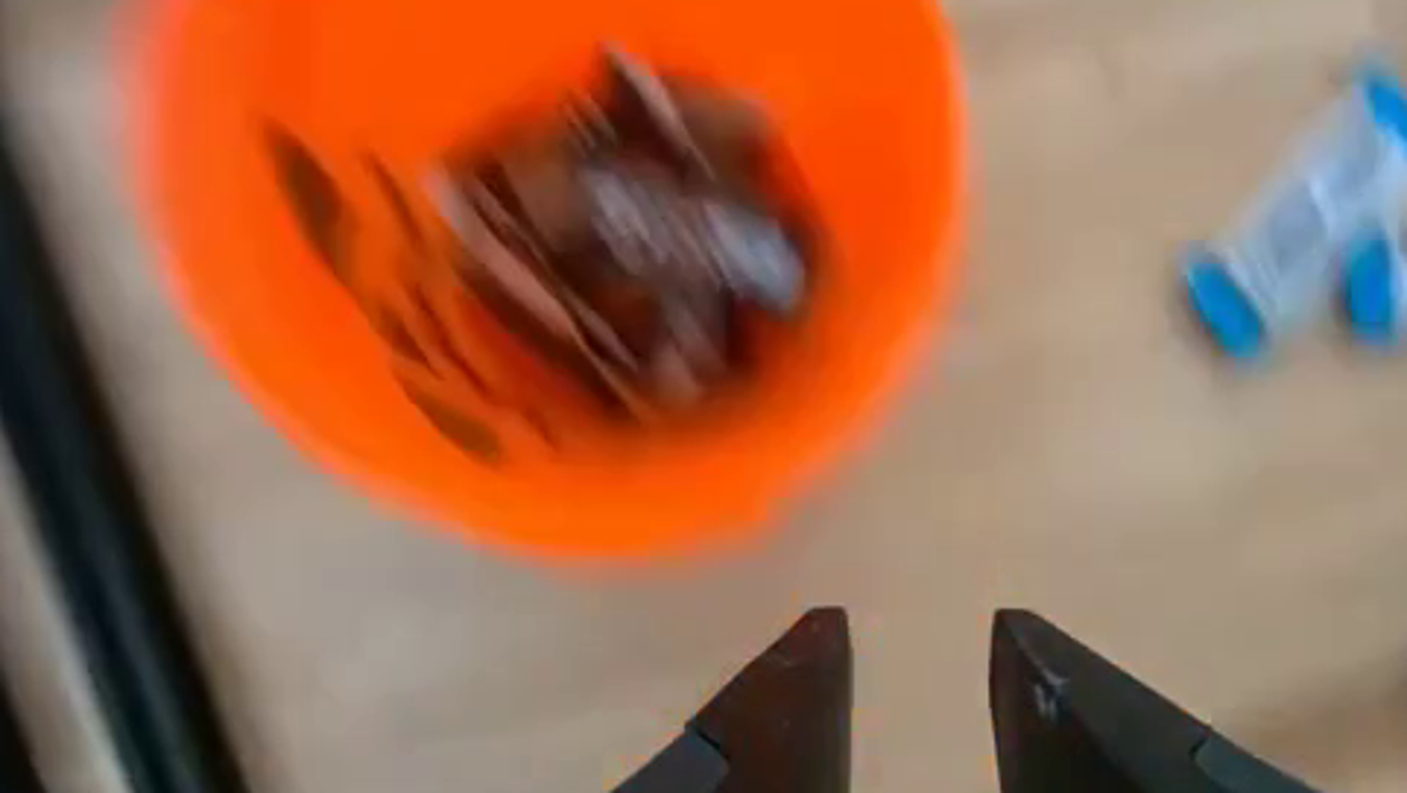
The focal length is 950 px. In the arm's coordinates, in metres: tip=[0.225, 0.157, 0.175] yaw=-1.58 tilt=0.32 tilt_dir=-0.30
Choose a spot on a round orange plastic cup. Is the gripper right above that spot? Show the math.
Round orange plastic cup: at (326, 65)
Where the gripper would land: (822, 530)
Gap right in the picture ≈ -0.111 m
Gap up in the picture ≈ 0.107 m
Picture right, in the arm's axes = (cos(yaw), sin(yaw)) = (cos(-1.58), sin(-1.58)) = (-0.009, -1.000)
Picture up, in the arm's axes = (-sin(yaw), cos(yaw)) = (1.000, -0.009)
Move = gap right × picture right + gap up × picture up = -0.111 × (-0.009, -1.000) + 0.107 × (1.000, -0.009) = (0.108, 0.110) m
Target = tip + move = (0.225, 0.157) + (0.108, 0.110) = (0.333, 0.267) m
Length of the move = √(0.108² + 0.110²) = 0.154 m
Lined up (within 0.02 m)? 0.154 ≥ 0.02, so no
